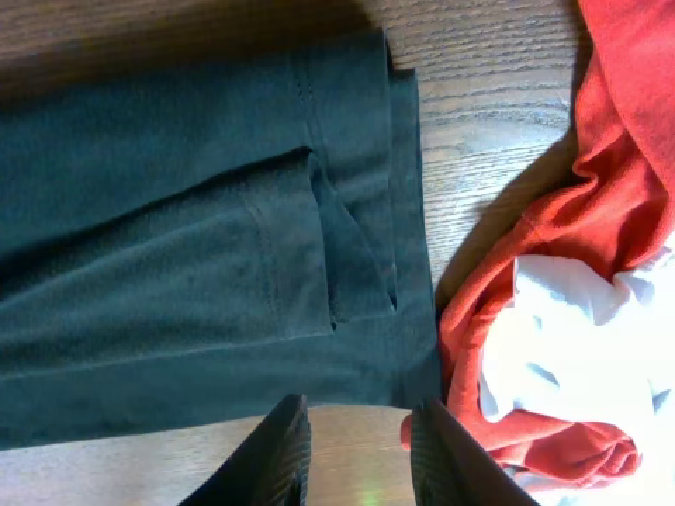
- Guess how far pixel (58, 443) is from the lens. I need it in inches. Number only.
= 10.4
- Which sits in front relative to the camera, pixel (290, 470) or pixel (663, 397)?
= pixel (290, 470)
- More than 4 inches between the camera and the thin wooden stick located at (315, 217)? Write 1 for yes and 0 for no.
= Not in frame
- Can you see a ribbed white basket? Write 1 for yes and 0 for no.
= 0
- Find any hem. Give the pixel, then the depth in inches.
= (402, 211), 7.0 inches
